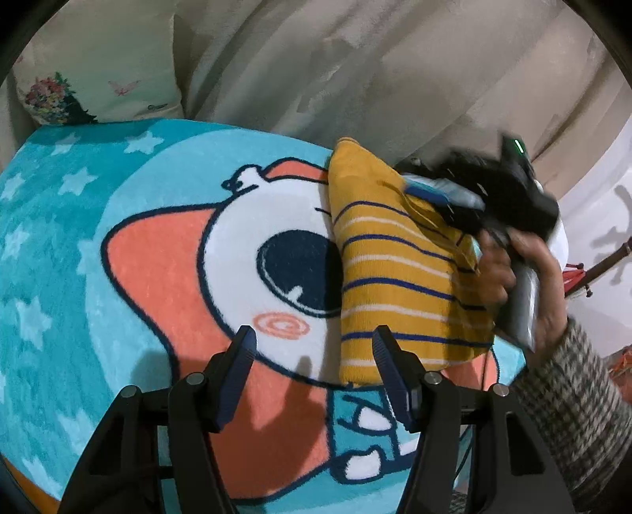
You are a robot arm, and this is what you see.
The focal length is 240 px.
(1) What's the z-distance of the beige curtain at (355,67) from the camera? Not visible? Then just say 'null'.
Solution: 10.2 inches.
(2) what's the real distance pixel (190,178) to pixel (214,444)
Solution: 10.4 inches.
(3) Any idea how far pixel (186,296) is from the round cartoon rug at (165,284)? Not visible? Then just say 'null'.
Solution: 0.9 inches.
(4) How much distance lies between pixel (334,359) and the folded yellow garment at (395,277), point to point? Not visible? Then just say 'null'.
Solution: 3.6 inches.
